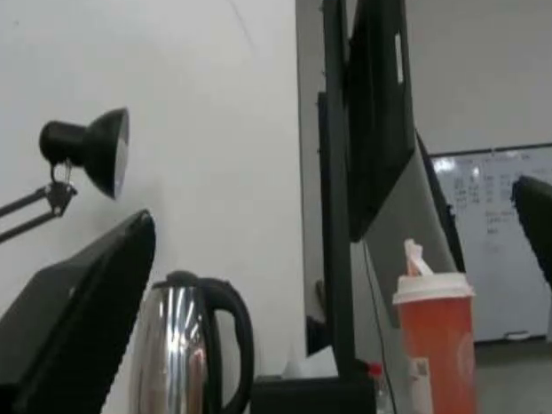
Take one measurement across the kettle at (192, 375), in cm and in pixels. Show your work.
Real span ~ 19.5 cm
Edges: (131, 371), (252, 380)
Apparent span = sqrt((252 - 131)**2 + (380 - 371)**2) = 121 px
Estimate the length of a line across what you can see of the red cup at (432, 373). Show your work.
Real span ~ 6.4 cm
Edges: (409, 374), (473, 372)
Apparent span = sqrt((473 - 409)**2 + (374 - 372)**2) = 64 px
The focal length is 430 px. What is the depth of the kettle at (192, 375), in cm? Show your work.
Distance = focal length * real span / apparent span = 430 * 19.5 / 121 = 69.3 cm
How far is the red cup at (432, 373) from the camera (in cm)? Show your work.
Distance = focal length * real span / apparent span = 430 * 6.4 / 64 = 43.0 cm
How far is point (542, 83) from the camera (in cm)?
293.2
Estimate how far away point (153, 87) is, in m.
0.925
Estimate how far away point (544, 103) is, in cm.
290.5
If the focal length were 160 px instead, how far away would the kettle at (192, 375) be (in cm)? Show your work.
Distance = focal length * real span / apparent span = 160 * 19.5 / 121 = 25.8 cm
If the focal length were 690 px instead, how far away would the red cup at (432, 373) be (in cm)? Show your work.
Distance = focal length * real span / apparent span = 690 * 6.4 / 64 = 69.0 cm
